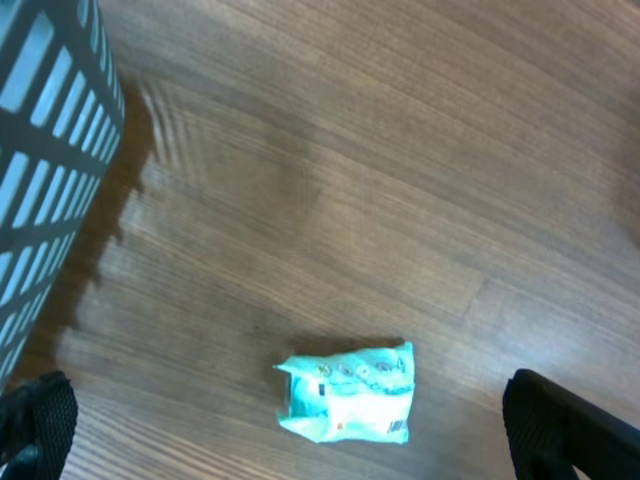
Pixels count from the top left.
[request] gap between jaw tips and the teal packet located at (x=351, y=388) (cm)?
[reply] 23.9
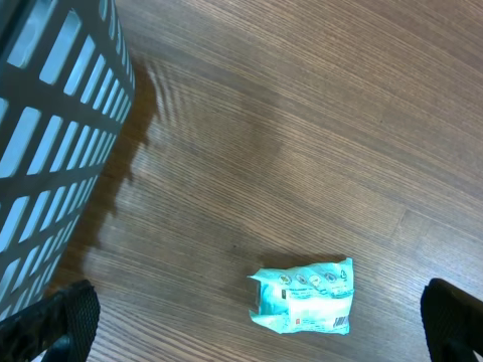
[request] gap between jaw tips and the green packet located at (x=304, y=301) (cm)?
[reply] 23.7
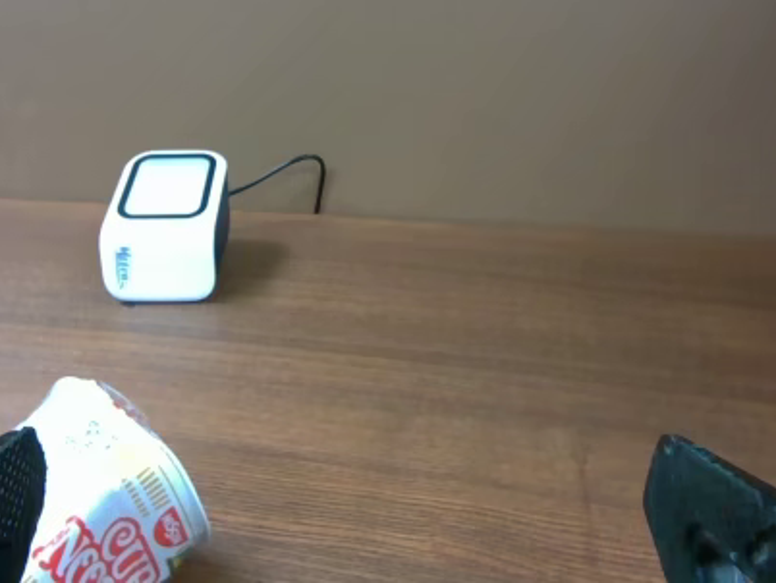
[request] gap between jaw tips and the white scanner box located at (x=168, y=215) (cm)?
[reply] 42.1
